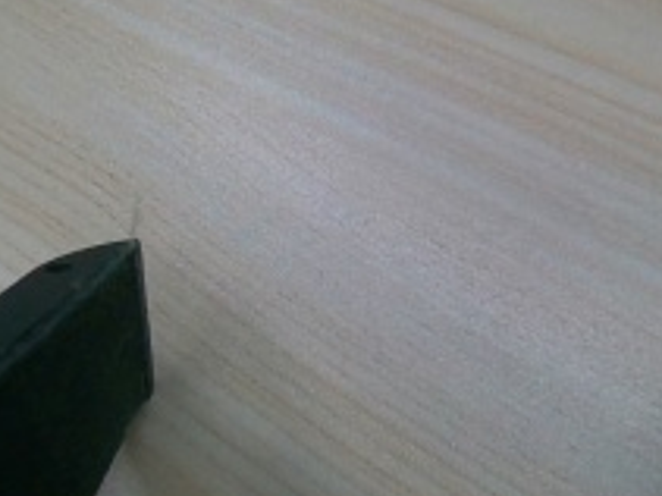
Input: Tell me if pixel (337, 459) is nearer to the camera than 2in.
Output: No.
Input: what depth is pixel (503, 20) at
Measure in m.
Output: ~0.12m.
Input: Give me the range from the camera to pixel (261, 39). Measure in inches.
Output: ~5in.
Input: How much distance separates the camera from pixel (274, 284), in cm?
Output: ~11cm.
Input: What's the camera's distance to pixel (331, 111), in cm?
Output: ~12cm.
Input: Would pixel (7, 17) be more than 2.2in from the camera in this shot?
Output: Yes.
